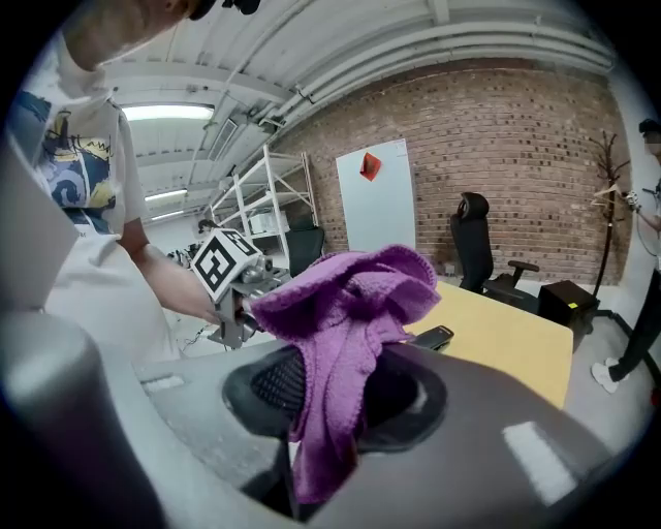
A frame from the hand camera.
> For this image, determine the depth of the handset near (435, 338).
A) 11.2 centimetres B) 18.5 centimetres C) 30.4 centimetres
C
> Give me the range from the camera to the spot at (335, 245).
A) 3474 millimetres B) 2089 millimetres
B
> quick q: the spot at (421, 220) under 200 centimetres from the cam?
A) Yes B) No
A
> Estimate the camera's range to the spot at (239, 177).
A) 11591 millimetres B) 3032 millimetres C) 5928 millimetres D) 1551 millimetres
B
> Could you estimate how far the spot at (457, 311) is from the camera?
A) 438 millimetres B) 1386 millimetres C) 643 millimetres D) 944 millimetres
A
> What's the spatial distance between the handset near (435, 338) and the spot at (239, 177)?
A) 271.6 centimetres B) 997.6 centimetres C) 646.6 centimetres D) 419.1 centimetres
D
